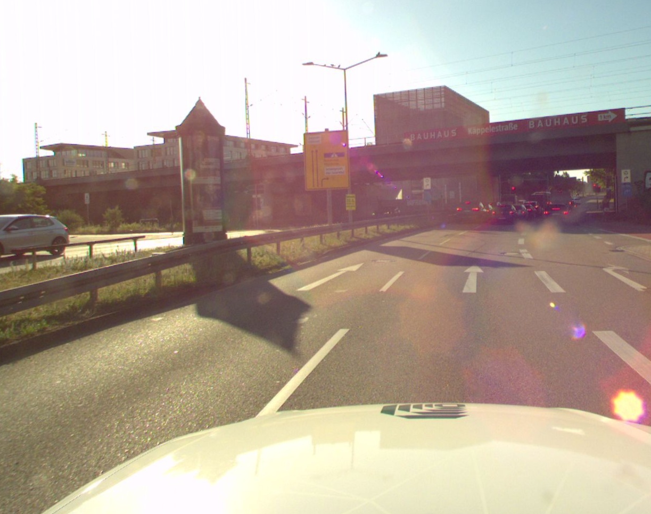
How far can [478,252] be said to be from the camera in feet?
55.2

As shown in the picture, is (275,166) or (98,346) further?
(275,166)

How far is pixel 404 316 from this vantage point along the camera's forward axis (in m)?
7.31

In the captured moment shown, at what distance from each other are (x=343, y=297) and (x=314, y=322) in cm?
202

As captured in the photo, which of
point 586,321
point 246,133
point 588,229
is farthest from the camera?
point 246,133

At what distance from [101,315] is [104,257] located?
8291 mm

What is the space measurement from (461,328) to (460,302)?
1731 millimetres

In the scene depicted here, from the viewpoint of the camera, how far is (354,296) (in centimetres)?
917

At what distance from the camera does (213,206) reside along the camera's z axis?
19.4 m

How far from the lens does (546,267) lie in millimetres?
11902

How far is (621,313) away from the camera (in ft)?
22.3

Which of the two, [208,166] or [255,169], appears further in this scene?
[255,169]

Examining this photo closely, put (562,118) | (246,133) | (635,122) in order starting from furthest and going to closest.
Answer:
1. (246,133)
2. (562,118)
3. (635,122)

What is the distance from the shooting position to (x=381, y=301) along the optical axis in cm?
860

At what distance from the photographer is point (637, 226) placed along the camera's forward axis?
1030 inches

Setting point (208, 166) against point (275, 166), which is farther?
point (275, 166)

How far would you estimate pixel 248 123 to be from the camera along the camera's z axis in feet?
179

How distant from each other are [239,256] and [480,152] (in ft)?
105

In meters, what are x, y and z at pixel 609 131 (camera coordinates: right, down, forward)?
(19.99, -8.67, 32.97)

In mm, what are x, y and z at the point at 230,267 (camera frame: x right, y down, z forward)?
(-2197, 222, 13221)

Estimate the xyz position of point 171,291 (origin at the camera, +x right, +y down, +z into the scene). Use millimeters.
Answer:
(-2509, 553, 9463)

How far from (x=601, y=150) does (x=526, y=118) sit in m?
6.12

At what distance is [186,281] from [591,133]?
33092 mm
